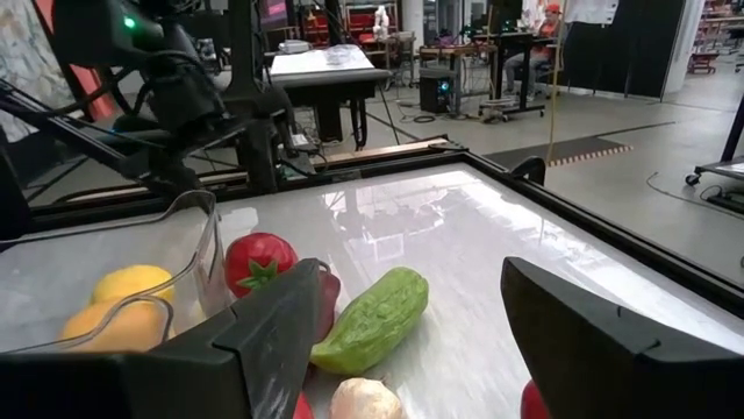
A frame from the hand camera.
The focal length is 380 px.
[request] xyz of the cucumber relative to the camera, in centimeters, axes x right, y down, z forward.
[reply] (0.3, 7.4, 26.4)
[request] Camera-frame coordinates of the garlic bulb (x right, y down, z forward), in centimeters?
[reply] (-0.6, 10.2, 20.6)
